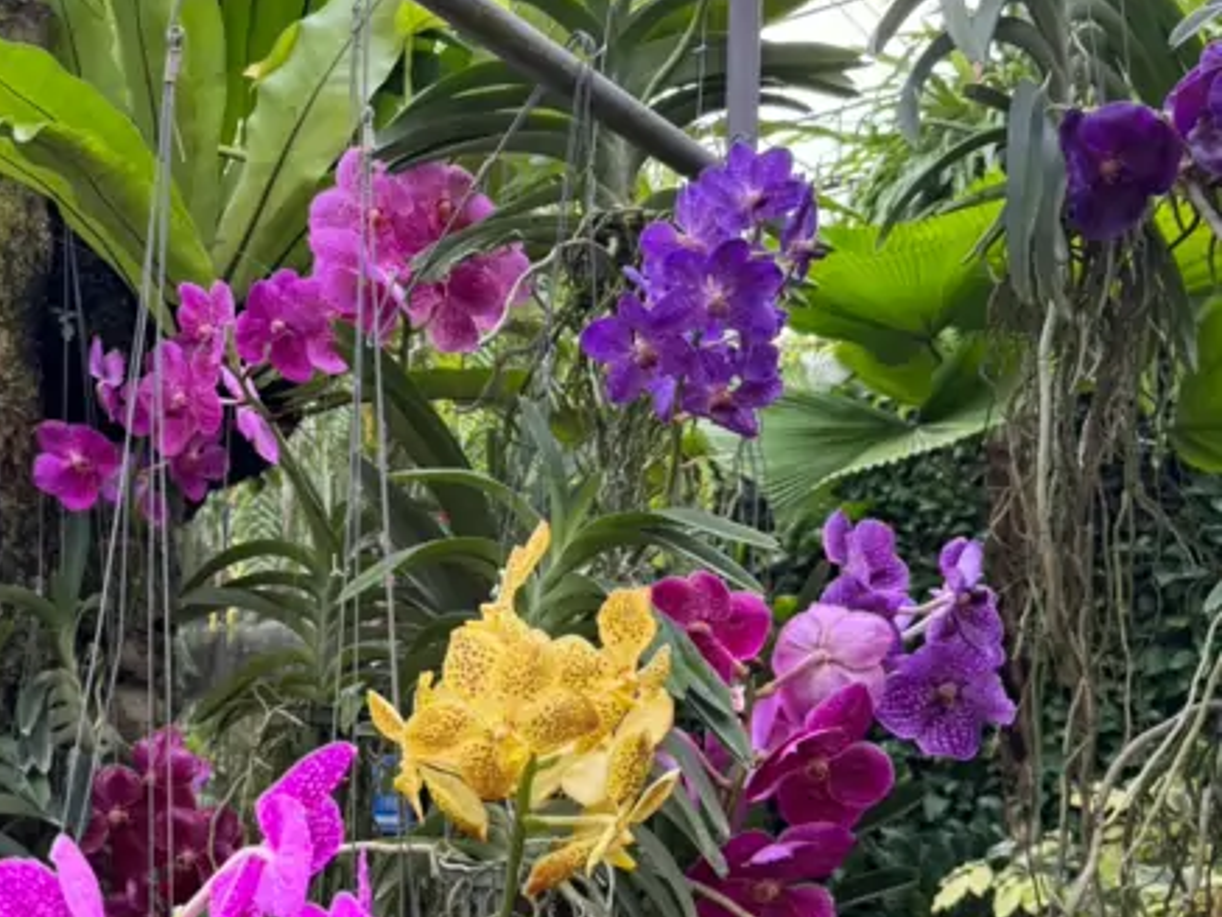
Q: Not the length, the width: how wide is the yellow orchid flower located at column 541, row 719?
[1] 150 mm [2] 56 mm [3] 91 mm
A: 1
